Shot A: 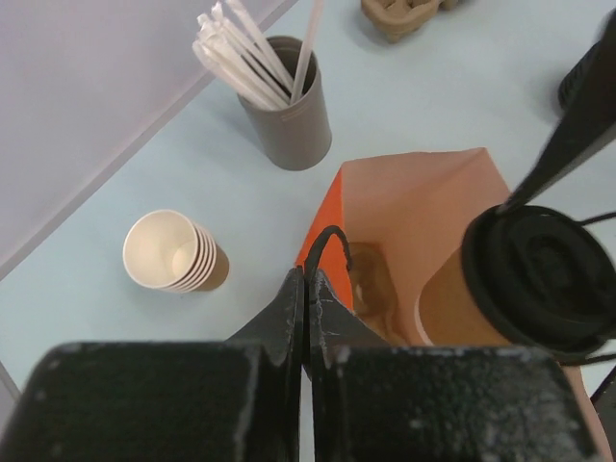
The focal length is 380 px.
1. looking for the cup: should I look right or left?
left
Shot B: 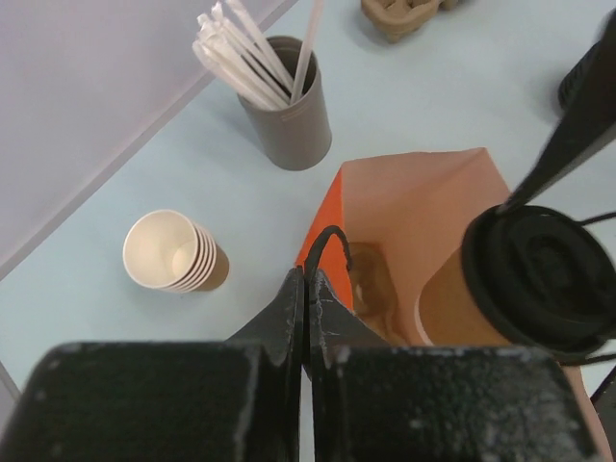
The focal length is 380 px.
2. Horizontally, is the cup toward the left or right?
left
